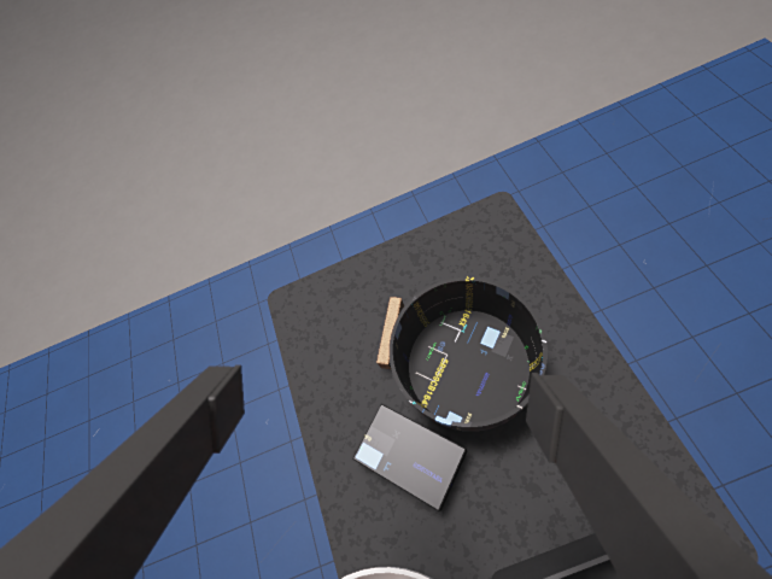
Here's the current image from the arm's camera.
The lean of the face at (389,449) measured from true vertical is 90 degrees.
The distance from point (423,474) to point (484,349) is 0.100 m.
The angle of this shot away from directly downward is 28 degrees.
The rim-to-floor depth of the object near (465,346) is 0.045 m.
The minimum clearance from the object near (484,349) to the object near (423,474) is 0.006 m.
